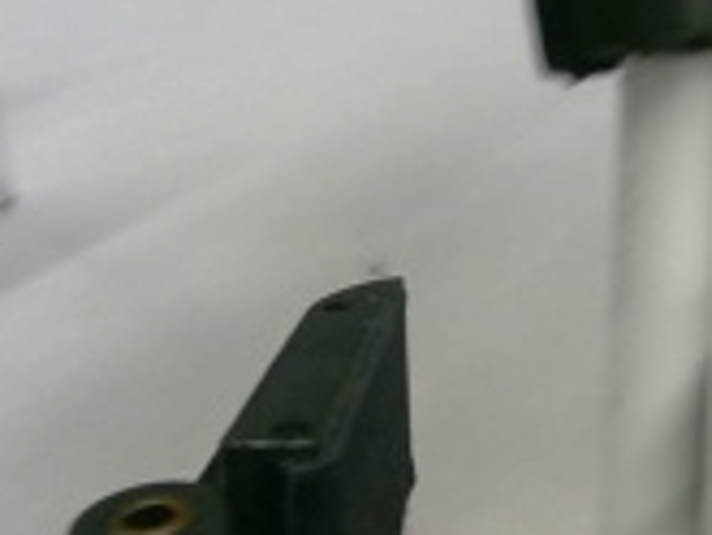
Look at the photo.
The camera sees the point at (x=507, y=75) at a depth of 33.9 cm.
Between the point at (x=671, y=127) and the point at (x=261, y=299), the one lying at greater depth is the point at (x=261, y=299).
The camera sees the point at (x=114, y=230) at a depth of 26.5 cm.
From the lens, the point at (x=507, y=355) is about 24.4 cm away.
Taking depth into account, the point at (x=114, y=230) and the point at (x=507, y=75) are 15.2 cm apart.
Depth comparison of the point at (x=528, y=183) and the point at (x=101, y=347): the farther is the point at (x=528, y=183).
The point at (x=671, y=127) lies at a distance from the point at (x=261, y=299) of about 16.2 cm.
The 3D distance between the point at (x=528, y=183) and the point at (x=507, y=355) comes to 7.4 cm.
